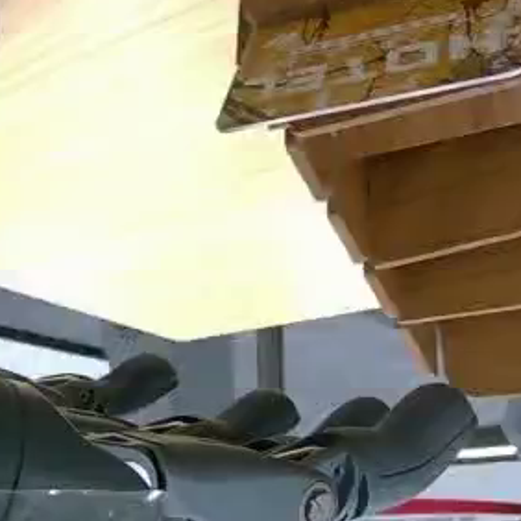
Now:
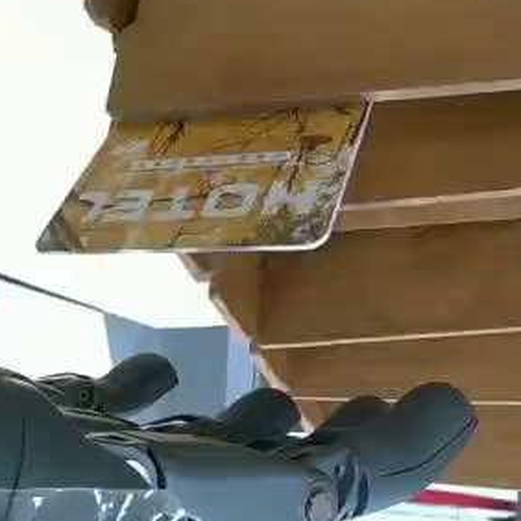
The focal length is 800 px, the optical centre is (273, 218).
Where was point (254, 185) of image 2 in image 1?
[430, 42]
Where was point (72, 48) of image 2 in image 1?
[130, 21]
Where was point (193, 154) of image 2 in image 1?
[351, 33]
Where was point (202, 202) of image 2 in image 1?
[382, 63]
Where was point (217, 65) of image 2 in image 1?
out of view
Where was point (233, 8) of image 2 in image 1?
out of view
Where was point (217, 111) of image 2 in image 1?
out of view
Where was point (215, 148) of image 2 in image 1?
[373, 25]
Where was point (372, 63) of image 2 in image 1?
out of view
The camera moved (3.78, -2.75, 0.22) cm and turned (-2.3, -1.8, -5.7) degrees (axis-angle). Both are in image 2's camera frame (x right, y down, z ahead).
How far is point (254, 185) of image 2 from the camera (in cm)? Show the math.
Match in image 1: (430, 42)
Lens distortion: small
With the camera's turn undone = (430, 42) rotated by (2.3, 1.8, 5.7) degrees = (476, 25)
Disparity in x = 476 - 254 = 222 px
Pixels from centre = 476 - 273 = 203 px
Depth = (focal length * move right - pixels from centre * move ahead) / disparity = (800 * 3.78 - 203 * 0.22) / 222 = (3024 - 44.66) / 222 = 2979.34 / 222 = 13.4 cm
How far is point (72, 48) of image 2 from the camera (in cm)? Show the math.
Match in image 1: (130, 21)
Lens distortion: small
With the camera's turn undone = (130, 21) rotated by (2.3, 1.8, 5.7) degrees = (176, -24)
Disparity in x = 176 - 72 = 104 px
Pixels from centre = 176 - 273 = -97 px
Depth = (focal length * move right - pixels from centre * move ahead) / disparity = (800 * 3.78 - (-97) * 0.22) / 104 = (3024 - (-21.34)) / 104 = 3045.34 / 104 = 29.3 cm
